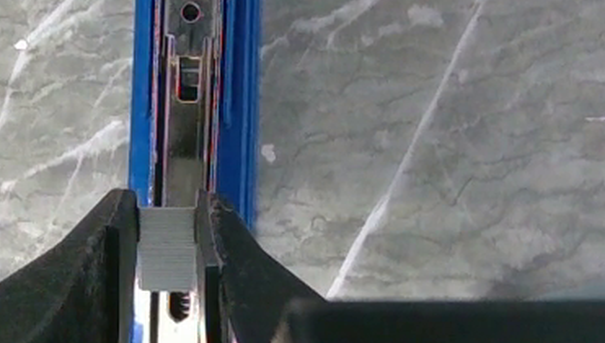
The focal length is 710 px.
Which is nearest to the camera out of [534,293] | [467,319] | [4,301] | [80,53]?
[467,319]

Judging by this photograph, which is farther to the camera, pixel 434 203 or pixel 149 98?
pixel 434 203

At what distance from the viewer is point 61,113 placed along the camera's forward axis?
0.19 metres

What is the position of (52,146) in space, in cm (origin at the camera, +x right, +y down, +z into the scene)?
(-7.0, -0.7, 19.2)

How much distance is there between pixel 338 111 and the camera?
0.19 meters

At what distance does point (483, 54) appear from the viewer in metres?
0.19

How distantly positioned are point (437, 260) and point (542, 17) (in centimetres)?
7.0

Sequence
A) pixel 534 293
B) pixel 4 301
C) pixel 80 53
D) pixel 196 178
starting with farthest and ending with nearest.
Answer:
pixel 534 293 > pixel 80 53 > pixel 196 178 > pixel 4 301

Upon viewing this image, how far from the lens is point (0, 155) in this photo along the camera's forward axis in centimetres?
19.2

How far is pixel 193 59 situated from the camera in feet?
0.53

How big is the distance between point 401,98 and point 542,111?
3.7 centimetres

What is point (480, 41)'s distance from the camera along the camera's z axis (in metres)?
0.19

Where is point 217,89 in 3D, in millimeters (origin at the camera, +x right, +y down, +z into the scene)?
(-20, -19, 163)

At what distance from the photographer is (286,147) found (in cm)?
19.6

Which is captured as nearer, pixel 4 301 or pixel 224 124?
pixel 4 301

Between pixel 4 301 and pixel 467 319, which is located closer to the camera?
pixel 467 319

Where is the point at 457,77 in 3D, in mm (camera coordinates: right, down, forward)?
(40, -25, 194)

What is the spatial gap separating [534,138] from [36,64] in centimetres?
13.6

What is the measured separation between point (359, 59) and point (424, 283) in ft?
0.21

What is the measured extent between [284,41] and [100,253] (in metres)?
0.10

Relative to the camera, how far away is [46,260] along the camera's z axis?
0.329 feet

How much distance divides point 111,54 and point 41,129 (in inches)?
1.16

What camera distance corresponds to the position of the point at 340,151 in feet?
0.65
